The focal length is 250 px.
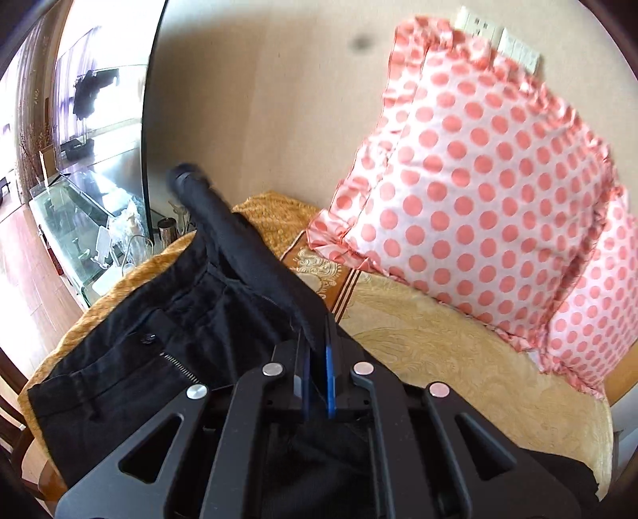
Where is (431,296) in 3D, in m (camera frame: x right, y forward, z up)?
(0.182, 0.358, -0.056)

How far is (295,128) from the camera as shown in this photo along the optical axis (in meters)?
0.452

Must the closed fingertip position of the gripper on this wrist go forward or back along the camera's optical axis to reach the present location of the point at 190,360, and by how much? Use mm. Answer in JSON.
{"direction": "forward", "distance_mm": 61}

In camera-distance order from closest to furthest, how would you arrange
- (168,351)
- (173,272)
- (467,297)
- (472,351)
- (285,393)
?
(285,393)
(168,351)
(173,272)
(472,351)
(467,297)

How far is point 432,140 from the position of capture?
0.291m

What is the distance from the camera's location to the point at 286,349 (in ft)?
0.291

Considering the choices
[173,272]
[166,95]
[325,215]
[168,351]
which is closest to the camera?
[168,351]

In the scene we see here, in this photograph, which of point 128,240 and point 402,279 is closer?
point 402,279

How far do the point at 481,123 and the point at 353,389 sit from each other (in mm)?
374

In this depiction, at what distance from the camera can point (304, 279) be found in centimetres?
32.9

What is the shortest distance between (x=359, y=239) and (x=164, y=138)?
0.650m

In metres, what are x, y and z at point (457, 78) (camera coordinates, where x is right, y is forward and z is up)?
(0.210, 0.246, 0.276)

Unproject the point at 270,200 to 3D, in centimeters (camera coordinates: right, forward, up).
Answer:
(-9.4, 46.8, 12.0)

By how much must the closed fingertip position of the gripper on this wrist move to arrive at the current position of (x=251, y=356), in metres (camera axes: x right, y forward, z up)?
(-0.061, 0.080, -0.054)

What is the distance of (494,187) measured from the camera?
0.273m

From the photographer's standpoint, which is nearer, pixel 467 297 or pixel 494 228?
pixel 494 228

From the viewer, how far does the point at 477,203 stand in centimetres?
28.8

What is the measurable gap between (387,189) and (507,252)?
0.703 ft

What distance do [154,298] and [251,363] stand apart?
133 millimetres

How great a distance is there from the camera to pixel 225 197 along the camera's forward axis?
602mm

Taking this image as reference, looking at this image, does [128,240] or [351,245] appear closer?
[351,245]

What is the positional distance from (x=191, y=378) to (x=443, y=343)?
12.24 inches

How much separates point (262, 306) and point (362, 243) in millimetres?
197

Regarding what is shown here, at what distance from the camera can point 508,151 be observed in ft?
0.813

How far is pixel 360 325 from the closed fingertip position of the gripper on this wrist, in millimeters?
175

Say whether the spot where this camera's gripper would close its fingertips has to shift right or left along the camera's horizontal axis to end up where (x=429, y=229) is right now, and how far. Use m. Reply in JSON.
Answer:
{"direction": "right", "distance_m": 0.159}

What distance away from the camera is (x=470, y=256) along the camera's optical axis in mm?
311
